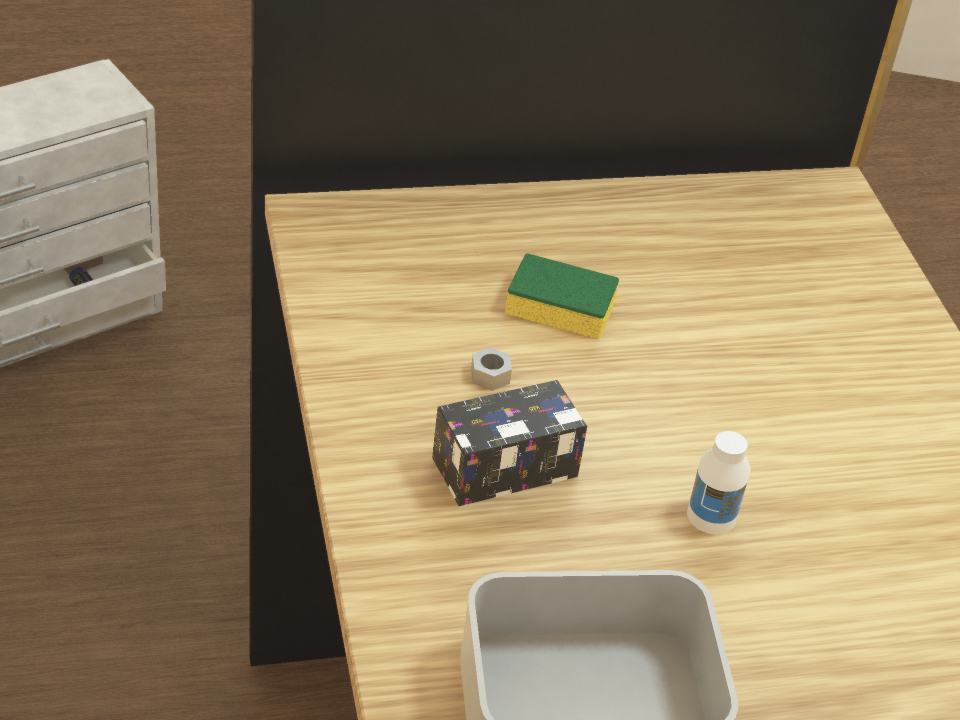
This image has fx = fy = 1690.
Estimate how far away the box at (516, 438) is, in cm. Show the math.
True span ~ 15.0 cm
Edges: (434, 460), (584, 422)
Span in pixels = sqrt((584 - 434)**2 + (460 - 422)**2) = 155 px
Distance from the camera = focal length * true span / span in pixels = 1690 * 15.0 / 155 = 163.5 cm
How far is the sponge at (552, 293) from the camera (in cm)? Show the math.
True span ~ 11.1 cm
Edges: (511, 282), (611, 309)
Span in pixels = sqrt((611 - 511)**2 + (309 - 282)**2) = 104 px
Distance from the camera = focal length * true span / span in pixels = 1690 * 11.1 / 104 = 180.4 cm
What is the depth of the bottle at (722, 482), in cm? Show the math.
True span ~ 4.6 cm
Edges: (696, 476), (745, 488)
Span in pixels = sqrt((745 - 696)**2 + (488 - 476)**2) = 50 px
Distance from the camera = focal length * true span / span in pixels = 1690 * 4.6 / 50 = 155.5 cm
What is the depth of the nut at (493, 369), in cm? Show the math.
True span ~ 4.1 cm
Edges: (471, 369), (511, 369)
Span in pixels = 511 - 471 = 40 px
Distance from the camera = focal length * true span / span in pixels = 1690 * 4.1 / 40 = 173.2 cm
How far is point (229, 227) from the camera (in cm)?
336.2
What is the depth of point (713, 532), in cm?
160.5
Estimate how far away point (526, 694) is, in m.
1.443
